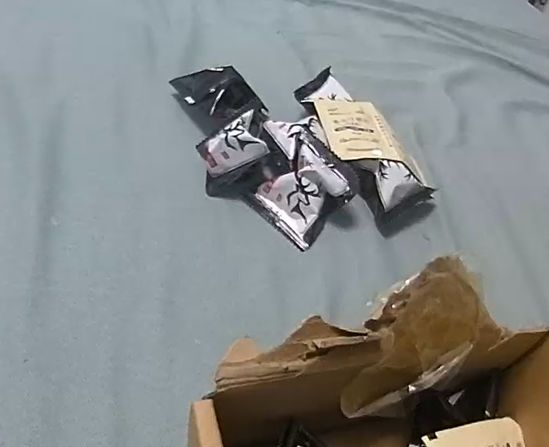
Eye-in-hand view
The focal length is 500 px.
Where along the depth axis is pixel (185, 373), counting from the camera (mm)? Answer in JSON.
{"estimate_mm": 243}
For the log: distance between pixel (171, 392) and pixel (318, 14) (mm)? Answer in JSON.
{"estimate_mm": 486}
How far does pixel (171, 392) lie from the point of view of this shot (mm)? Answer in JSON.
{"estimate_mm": 234}
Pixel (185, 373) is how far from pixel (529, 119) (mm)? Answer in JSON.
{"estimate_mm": 449}
